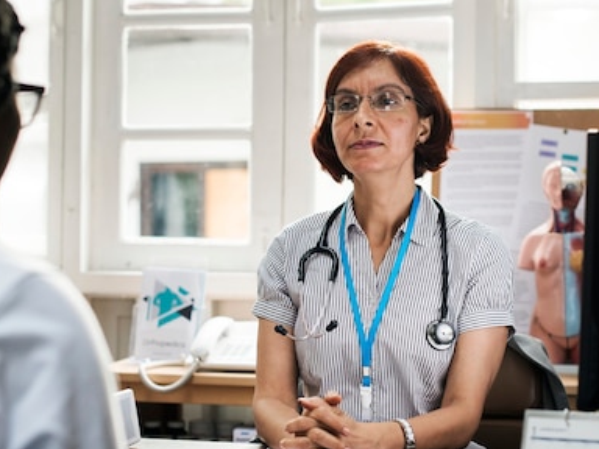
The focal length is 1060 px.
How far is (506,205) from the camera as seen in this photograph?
319 centimetres

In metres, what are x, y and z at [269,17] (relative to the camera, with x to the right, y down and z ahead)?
(-0.10, -0.69, 3.57)

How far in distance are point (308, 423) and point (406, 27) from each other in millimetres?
2058

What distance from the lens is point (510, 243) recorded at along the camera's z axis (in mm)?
3166

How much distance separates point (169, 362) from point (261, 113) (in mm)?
905

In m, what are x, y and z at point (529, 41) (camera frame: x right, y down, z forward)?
(0.74, -0.59, 3.37)

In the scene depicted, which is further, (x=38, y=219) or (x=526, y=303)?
(x=38, y=219)

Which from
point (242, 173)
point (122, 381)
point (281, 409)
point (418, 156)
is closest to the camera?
point (281, 409)

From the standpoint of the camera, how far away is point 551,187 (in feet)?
10.4

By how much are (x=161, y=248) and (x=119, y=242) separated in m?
0.16

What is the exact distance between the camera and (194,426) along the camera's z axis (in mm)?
3478

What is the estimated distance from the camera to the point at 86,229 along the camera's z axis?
3.72m

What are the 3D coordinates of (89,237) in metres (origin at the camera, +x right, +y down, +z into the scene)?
(-0.73, 0.05, 3.75)

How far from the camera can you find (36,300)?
31.3 inches

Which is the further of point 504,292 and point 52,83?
point 52,83

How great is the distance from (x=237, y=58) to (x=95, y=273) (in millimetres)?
875

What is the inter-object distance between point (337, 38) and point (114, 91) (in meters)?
0.80

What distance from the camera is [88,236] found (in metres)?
3.74

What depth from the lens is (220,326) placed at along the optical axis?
3191 mm

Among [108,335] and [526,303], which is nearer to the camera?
[526,303]

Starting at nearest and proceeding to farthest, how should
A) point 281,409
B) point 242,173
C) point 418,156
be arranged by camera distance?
point 281,409
point 418,156
point 242,173

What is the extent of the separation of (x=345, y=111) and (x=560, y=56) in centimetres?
130

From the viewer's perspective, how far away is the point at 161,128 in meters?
3.68
